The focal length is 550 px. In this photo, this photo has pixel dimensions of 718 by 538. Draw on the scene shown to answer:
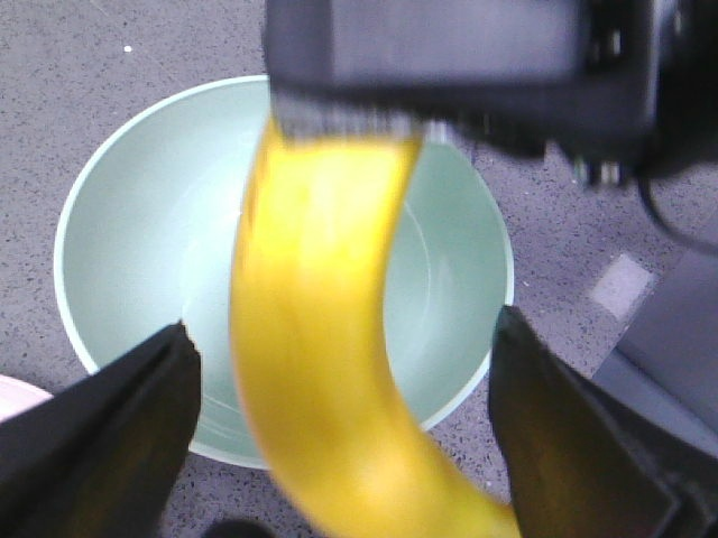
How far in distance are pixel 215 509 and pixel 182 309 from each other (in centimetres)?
10.0

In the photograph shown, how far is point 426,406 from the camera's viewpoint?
21.8 centimetres

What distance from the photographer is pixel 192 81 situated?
414mm

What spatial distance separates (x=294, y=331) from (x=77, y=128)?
322 mm

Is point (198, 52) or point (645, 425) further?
point (198, 52)

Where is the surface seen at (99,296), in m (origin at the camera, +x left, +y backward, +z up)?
(0.113, -0.239, -0.023)

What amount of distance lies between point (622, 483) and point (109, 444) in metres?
0.071

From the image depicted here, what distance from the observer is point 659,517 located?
0.066 m

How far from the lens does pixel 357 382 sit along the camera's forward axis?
125 mm

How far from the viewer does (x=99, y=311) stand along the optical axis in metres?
0.233

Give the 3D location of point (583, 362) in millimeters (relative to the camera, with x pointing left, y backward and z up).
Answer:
(-138, -341, -73)

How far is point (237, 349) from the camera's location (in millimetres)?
134

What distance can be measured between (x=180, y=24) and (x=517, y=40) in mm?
417

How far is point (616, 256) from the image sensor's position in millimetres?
391

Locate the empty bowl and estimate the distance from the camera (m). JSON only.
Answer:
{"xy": [147, 224], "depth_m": 0.284}

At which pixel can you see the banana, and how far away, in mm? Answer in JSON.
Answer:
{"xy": [327, 337], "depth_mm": 121}

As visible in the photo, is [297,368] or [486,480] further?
[486,480]

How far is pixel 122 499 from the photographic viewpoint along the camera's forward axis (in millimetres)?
85
